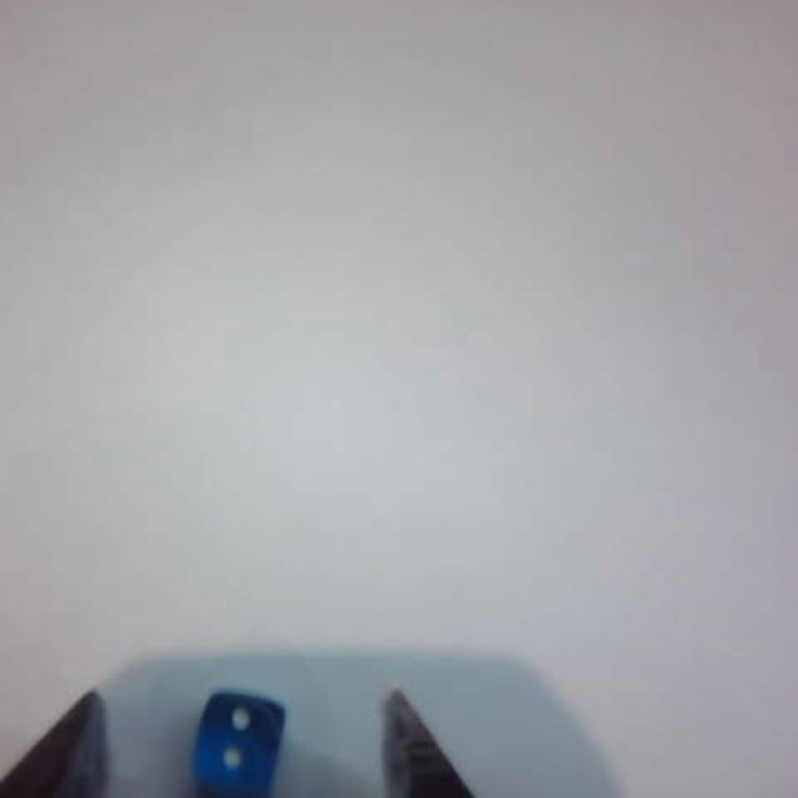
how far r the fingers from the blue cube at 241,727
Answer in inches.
approximately 0.4 inches
